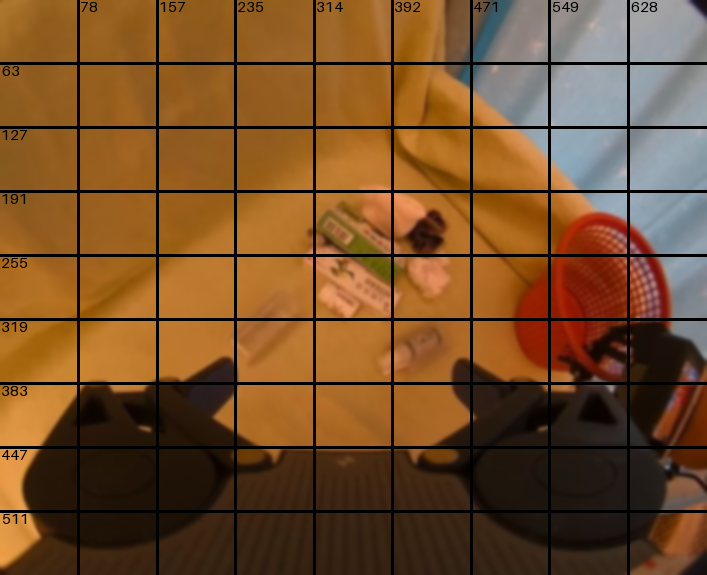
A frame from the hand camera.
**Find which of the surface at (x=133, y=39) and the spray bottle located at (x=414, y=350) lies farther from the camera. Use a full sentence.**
Seen from the camera, of the surface at (x=133, y=39) and the spray bottle located at (x=414, y=350) the further one is the spray bottle located at (x=414, y=350).

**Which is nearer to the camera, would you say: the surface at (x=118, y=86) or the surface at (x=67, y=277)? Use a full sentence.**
Checking the surface at (x=118, y=86) against the surface at (x=67, y=277), the one with less depth is the surface at (x=118, y=86).

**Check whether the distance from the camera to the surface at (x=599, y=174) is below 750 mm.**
Yes

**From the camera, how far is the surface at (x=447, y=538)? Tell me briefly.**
The surface at (x=447, y=538) is at a depth of 40 mm.

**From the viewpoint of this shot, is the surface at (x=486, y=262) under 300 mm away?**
No

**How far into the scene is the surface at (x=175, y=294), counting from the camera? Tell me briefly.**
The depth of the surface at (x=175, y=294) is 360 mm.

